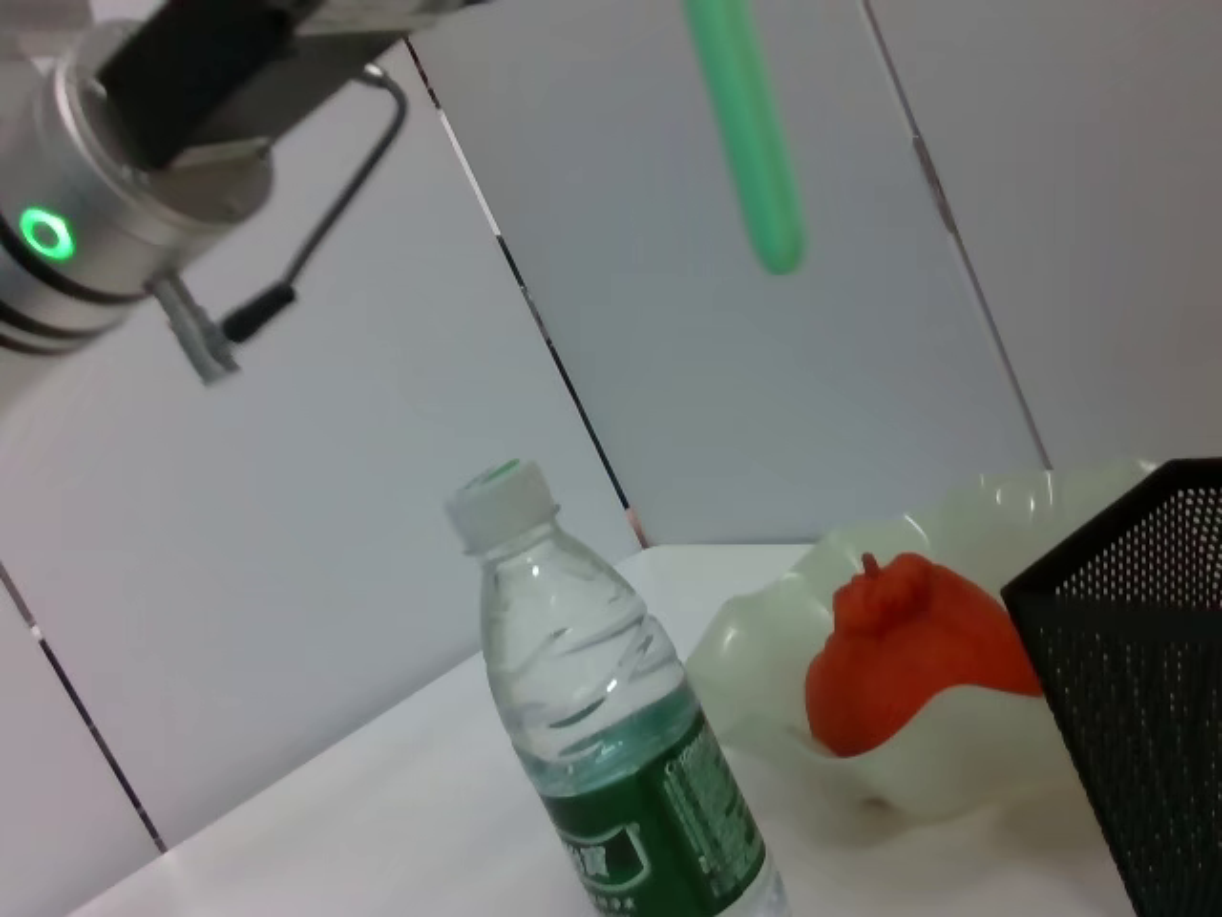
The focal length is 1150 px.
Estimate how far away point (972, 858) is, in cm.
38.1
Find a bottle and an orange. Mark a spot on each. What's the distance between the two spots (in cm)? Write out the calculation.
Bottle: pixel (611, 746), depth ≈ 35.1 cm
Orange: pixel (898, 650), depth ≈ 42.9 cm
Gap in the image plane ≈ 10.6 cm
Depth gap = 42.9 − 35.1 = 7.8 cm
Distance = √(gap in the image plane² + depth gap²) = √(10.6² + 7.8²) = 13.2 cm
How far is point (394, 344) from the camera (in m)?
0.85
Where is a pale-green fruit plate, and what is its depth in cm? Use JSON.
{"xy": [764, 650], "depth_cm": 52.2}
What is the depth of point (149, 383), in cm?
77.8
